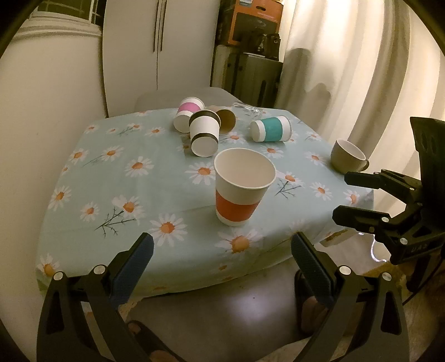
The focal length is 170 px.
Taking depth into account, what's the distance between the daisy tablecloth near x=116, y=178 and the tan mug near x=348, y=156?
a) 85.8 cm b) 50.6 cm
b)
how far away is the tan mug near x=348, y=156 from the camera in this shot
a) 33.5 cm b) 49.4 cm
a)
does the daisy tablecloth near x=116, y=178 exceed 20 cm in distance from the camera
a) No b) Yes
b)
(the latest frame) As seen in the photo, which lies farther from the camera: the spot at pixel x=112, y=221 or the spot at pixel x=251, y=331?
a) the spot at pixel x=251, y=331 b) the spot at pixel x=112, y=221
a)
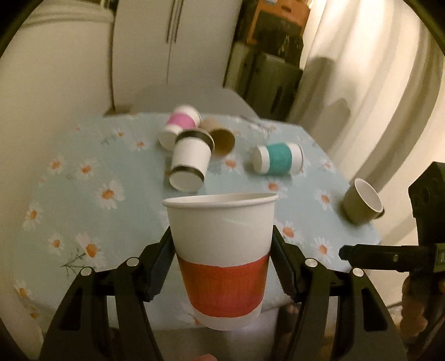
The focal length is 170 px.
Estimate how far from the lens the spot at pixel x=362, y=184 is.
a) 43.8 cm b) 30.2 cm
b)
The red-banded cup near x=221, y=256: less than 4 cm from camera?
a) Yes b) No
b)
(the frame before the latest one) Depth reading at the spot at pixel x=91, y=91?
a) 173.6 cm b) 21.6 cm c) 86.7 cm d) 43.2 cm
c)
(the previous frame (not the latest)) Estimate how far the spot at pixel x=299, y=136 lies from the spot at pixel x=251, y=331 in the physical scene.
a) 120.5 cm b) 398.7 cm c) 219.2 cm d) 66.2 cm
d)
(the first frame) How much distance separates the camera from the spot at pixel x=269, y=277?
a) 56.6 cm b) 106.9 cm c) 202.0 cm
a)
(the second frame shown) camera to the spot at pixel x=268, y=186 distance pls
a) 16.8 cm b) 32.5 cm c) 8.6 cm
b)
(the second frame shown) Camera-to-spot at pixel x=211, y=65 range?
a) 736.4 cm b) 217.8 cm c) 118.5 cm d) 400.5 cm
c)
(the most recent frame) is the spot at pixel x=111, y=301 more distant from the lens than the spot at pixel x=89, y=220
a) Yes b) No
b)
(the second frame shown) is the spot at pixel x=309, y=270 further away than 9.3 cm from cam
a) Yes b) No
b)
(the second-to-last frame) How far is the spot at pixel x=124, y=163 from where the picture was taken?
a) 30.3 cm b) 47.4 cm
a)
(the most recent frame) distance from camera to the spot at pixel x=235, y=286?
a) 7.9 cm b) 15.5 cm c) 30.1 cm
a)
